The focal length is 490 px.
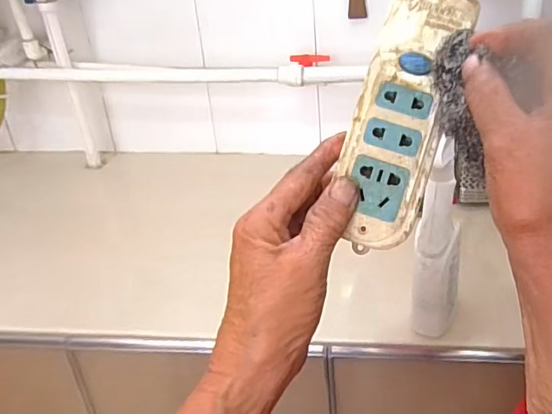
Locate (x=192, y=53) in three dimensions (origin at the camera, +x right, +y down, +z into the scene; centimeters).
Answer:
(-17.8, -34.3, 109.0)

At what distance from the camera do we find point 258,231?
0.886ft

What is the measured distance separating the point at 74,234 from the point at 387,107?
47.00 inches

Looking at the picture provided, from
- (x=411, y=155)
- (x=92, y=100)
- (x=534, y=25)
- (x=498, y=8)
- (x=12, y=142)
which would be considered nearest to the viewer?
(x=534, y=25)

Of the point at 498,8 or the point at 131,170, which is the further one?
the point at 131,170

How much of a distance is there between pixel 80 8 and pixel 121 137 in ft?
0.997

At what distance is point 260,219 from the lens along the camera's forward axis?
273 mm

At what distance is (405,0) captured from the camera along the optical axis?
275 millimetres

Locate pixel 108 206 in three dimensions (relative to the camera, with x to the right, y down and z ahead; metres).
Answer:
(-0.416, -0.012, 1.360)

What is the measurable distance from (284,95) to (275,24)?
19.7 centimetres

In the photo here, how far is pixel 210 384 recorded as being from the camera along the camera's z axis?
0.255 meters

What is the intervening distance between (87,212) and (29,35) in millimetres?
461

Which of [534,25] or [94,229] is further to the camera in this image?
[94,229]

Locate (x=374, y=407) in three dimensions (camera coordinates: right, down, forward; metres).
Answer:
(0.247, 0.481, 1.228)

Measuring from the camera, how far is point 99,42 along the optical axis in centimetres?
111.8

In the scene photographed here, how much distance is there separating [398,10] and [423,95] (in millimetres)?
55

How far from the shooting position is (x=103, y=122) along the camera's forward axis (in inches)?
47.44

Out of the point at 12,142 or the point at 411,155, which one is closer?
the point at 411,155

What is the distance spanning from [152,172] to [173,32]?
1.392 feet

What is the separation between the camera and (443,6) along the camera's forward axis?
0.267 m

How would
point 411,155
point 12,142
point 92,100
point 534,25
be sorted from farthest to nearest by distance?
1. point 12,142
2. point 92,100
3. point 411,155
4. point 534,25

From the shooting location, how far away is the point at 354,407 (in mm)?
1240

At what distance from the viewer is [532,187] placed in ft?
0.693
